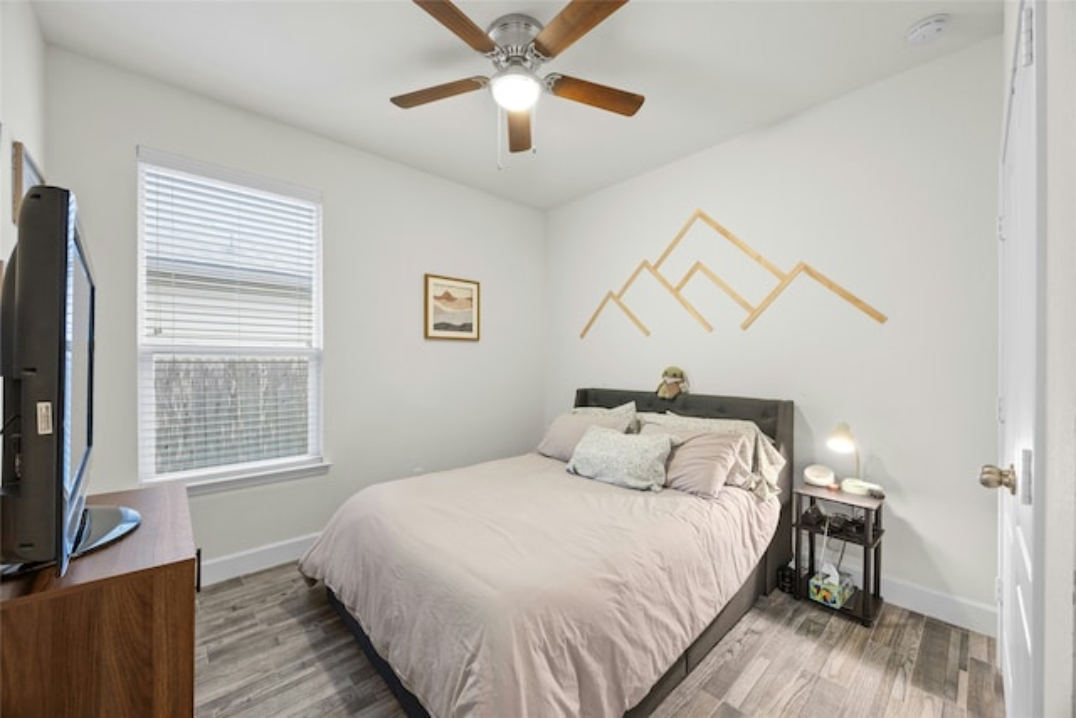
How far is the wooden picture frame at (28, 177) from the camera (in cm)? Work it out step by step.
Endpoints: (14, 141), (14, 225)
Physical span ~ 29.4 cm
Apparent span = 225 - 141 = 84 px
Focal length ~ 440 px
Depth = focal length * physical span / apparent span = 440 * 29.4 / 84 = 154.0 cm
